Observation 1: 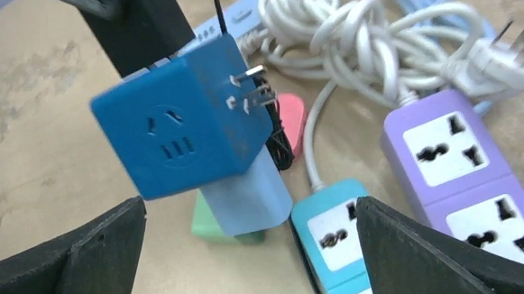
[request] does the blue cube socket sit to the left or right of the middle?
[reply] left
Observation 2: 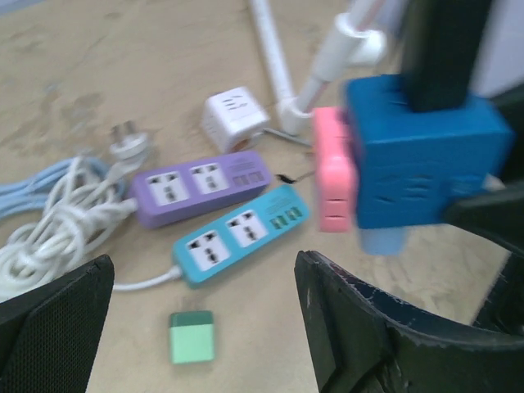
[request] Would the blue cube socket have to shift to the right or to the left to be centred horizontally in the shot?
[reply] left
